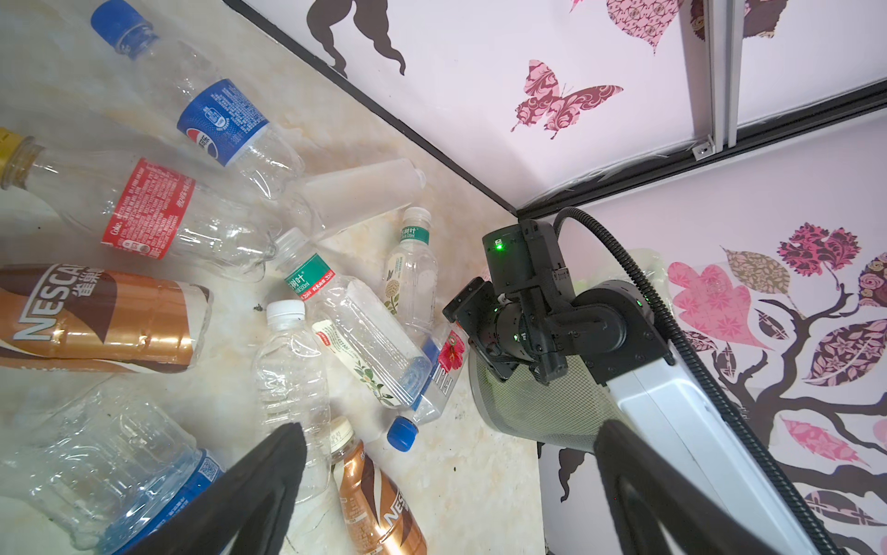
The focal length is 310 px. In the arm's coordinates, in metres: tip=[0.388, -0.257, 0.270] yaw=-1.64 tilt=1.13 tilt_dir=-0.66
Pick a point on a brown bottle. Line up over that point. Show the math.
Brown bottle: at (380, 523)
Where the gripper would land: (195, 417)
Offset right in the picture ≈ 0.152 m
Offset up in the picture ≈ -0.089 m
Picture right, in the arm's axes = (cos(yaw), sin(yaw)) = (cos(-1.64), sin(-1.64)) = (-0.069, -0.998)
Picture up, in the arm's axes = (-sin(yaw), cos(yaw)) = (0.998, -0.069)
Move = offset right × picture right + offset up × picture up = 0.152 × (-0.069, -0.998) + (-0.089) × (0.998, -0.069) = (-0.099, -0.146) m
New position = tip + move = (0.388, -0.257) + (-0.099, -0.146) = (0.289, -0.403) m
Length of the move = √((-0.099)² + (-0.146)²) = 0.176 m
Lined up before the move (within 0.02 m)? 0.176 ≥ 0.02, so no
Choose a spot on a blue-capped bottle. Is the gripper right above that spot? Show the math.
Blue-capped bottle: at (186, 87)
Where the gripper would land: (195, 417)
Offset right in the picture ≈ -0.075 m
Offset up in the picture ≈ 0.220 m
Picture right, in the arm's axes = (cos(yaw), sin(yaw)) = (cos(-1.64), sin(-1.64)) = (-0.069, -0.998)
Picture up, in the arm's axes = (-sin(yaw), cos(yaw)) = (0.998, -0.069)
Move = offset right × picture right + offset up × picture up = -0.075 × (-0.069, -0.998) + 0.220 × (0.998, -0.069) = (0.225, 0.060) m
New position = tip + move = (0.388, -0.257) + (0.225, 0.060) = (0.613, -0.197) m
Length of the move = √(0.225² + 0.060²) = 0.233 m
Lined up (within 0.02 m)? 0.233 ≥ 0.02, so no
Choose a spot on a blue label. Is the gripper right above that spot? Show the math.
Blue label: at (220, 122)
Where the gripper would land: (195, 417)
Offset right in the picture ≈ -0.050 m, ignoring height (the point only appears right of the landing spot because of the viewpoint)
Offset up in the picture ≈ 0.205 m
Picture right, in the arm's axes = (cos(yaw), sin(yaw)) = (cos(-1.64), sin(-1.64)) = (-0.069, -0.998)
Picture up, in the arm's axes = (-sin(yaw), cos(yaw)) = (0.998, -0.069)
Move = offset right × picture right + offset up × picture up = -0.050 × (-0.069, -0.998) + 0.205 × (0.998, -0.069) = (0.208, 0.036) m
New position = tip + move = (0.388, -0.257) + (0.208, 0.036) = (0.596, -0.221) m
Length of the move = √(0.208² + 0.036²) = 0.211 m
Lined up (within 0.02 m)? 0.211 ≥ 0.02, so no
